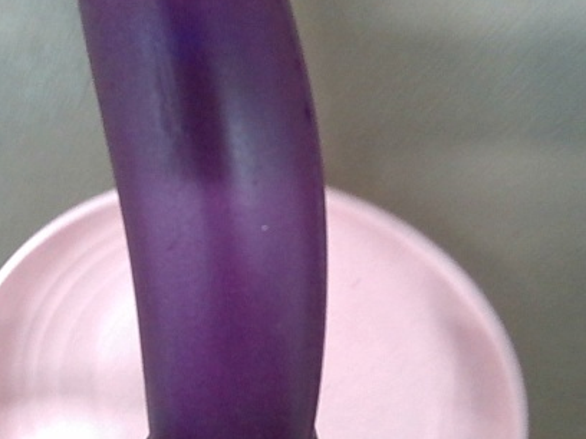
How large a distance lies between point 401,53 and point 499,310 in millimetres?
95

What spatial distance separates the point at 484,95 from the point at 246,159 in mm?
116

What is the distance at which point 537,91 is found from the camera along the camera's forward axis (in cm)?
18.0

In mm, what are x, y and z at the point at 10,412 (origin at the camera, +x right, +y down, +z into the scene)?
(-107, 73, 199)

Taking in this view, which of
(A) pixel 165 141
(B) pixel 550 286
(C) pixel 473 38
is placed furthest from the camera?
(B) pixel 550 286

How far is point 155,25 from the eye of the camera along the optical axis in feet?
0.277

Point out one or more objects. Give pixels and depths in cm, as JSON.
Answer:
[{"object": "pink plate", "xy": [424, 345], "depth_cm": 19.6}, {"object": "purple eggplant", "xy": [221, 203], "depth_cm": 9.2}]

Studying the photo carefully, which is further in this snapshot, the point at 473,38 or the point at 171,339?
the point at 473,38

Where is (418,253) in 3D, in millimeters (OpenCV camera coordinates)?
(37, 10, 167)

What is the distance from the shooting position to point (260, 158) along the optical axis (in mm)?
92

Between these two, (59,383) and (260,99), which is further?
(59,383)

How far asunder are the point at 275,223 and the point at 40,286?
125mm

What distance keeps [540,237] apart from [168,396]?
141 mm

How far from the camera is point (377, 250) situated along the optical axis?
17.9 centimetres

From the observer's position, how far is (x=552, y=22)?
0.174m

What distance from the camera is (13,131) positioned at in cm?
18.8

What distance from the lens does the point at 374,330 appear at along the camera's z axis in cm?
19.8

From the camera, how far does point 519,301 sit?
199 mm
